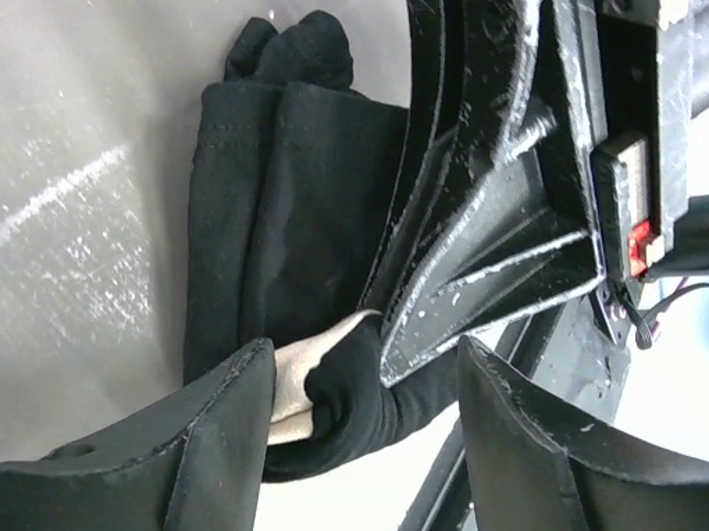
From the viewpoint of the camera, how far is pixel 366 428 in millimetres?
164

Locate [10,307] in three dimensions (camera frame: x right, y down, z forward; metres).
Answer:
(-0.083, 0.010, 0.131)

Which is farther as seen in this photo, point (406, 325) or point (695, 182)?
point (695, 182)

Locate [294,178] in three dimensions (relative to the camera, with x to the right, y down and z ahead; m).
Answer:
(-0.018, -0.026, 0.165)

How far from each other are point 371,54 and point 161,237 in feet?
0.414

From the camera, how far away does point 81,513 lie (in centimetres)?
5.0

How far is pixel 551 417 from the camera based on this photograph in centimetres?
8.8

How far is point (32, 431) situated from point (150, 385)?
1.23 inches

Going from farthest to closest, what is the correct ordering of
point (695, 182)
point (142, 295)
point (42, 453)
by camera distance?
1. point (695, 182)
2. point (142, 295)
3. point (42, 453)

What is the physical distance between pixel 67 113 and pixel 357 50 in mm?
123

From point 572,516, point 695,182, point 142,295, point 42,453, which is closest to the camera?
point 572,516

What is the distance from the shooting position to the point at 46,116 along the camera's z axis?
139 millimetres

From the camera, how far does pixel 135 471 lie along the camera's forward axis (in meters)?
0.062

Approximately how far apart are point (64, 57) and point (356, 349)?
11.2 cm

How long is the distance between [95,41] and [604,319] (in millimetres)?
353

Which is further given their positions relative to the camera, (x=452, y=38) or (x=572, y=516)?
(x=452, y=38)

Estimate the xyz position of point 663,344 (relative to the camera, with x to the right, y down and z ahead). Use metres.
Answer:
(0.295, 0.075, 0.509)

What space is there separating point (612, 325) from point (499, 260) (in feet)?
0.888

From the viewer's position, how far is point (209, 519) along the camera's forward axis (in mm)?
88

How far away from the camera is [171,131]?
0.164 meters

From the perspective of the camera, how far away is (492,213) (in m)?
0.156

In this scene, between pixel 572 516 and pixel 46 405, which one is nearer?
pixel 572 516

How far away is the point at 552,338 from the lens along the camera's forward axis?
340mm
